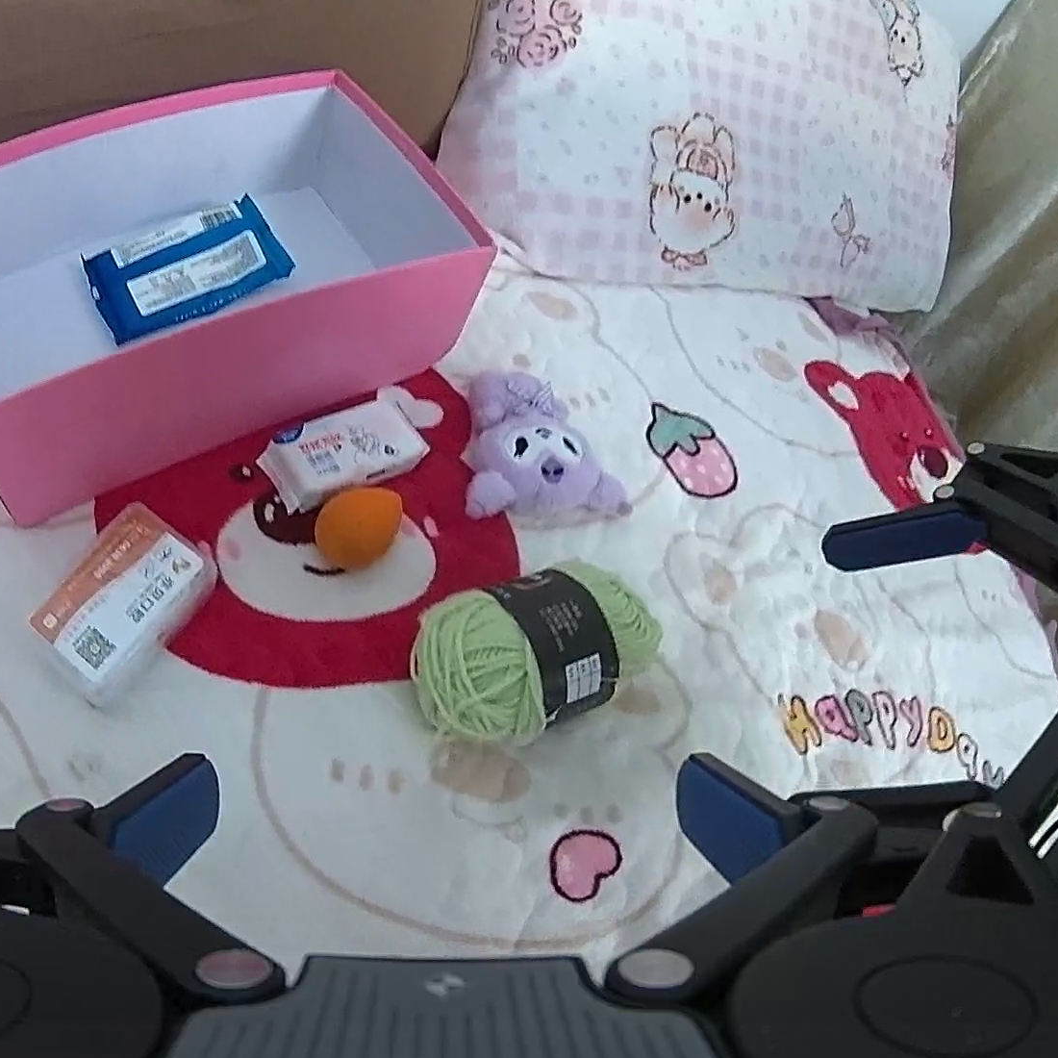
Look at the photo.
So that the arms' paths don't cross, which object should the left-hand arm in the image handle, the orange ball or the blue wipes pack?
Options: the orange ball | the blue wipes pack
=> the blue wipes pack
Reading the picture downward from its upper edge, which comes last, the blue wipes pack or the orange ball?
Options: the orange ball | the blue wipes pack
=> the orange ball
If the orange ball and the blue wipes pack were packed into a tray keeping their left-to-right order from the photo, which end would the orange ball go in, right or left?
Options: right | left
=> right
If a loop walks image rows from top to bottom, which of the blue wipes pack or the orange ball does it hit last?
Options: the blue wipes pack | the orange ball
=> the orange ball
